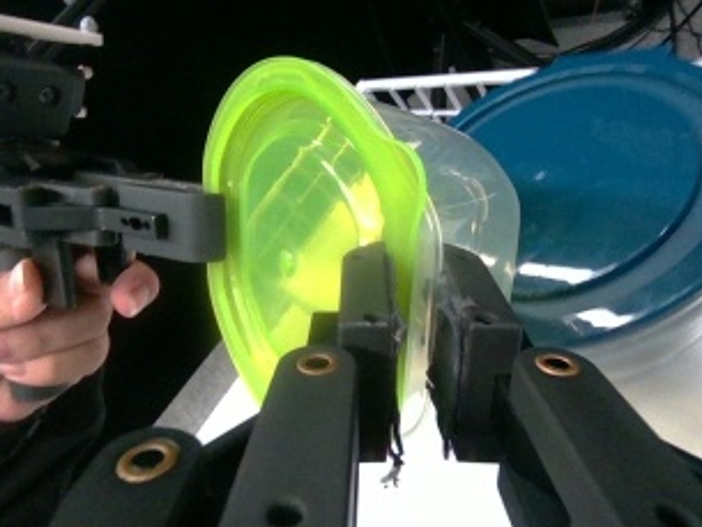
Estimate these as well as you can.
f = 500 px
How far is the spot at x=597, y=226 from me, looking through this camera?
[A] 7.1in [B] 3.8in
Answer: A
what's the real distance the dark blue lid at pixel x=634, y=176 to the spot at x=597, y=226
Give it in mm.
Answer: 25mm
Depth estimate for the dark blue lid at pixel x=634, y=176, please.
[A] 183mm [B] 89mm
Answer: A
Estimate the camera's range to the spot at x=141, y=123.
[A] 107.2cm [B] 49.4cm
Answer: A
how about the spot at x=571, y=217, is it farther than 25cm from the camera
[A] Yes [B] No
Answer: B
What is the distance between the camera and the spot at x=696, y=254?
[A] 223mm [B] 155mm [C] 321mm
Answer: B
